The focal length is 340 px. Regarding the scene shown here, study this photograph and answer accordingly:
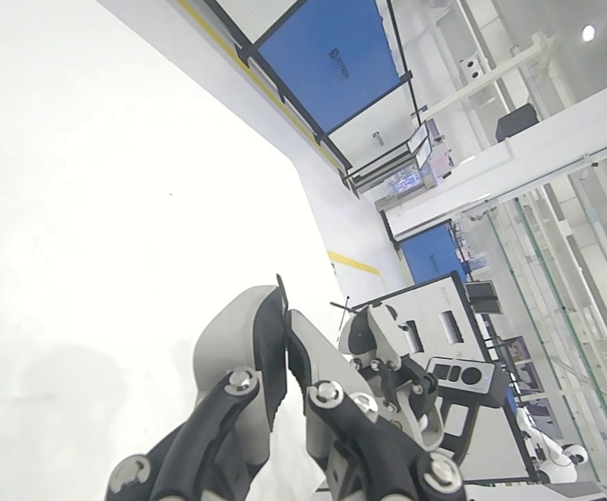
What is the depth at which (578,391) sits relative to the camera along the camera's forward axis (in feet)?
12.78

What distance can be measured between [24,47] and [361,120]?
3421mm

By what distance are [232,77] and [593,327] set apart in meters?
4.83

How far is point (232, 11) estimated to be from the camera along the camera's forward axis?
2.06 m

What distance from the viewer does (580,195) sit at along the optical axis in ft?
13.09

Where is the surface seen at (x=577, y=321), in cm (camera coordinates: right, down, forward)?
(342.4, 89.8, 404.4)

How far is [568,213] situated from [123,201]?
5279 mm

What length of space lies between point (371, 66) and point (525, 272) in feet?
10.92

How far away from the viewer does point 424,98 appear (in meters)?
4.45

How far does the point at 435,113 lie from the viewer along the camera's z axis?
428.0cm

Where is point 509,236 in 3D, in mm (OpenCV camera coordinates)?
(2734, -151, 4485)

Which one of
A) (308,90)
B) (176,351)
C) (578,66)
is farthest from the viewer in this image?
(578,66)

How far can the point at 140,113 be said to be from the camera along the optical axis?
362mm

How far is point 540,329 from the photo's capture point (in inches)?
164.67

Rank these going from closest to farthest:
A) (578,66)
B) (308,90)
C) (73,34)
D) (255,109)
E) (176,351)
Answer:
(176,351) < (73,34) < (255,109) < (308,90) < (578,66)

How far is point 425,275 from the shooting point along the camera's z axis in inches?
158.45

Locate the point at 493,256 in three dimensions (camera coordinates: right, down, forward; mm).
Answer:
(2498, 103, 4382)

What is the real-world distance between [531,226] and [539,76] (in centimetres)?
170.8

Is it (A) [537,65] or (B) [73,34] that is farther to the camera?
(A) [537,65]

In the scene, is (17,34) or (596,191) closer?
(17,34)

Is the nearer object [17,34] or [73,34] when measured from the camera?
[17,34]

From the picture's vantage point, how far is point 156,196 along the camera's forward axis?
327 millimetres

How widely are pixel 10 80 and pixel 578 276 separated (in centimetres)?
529.8
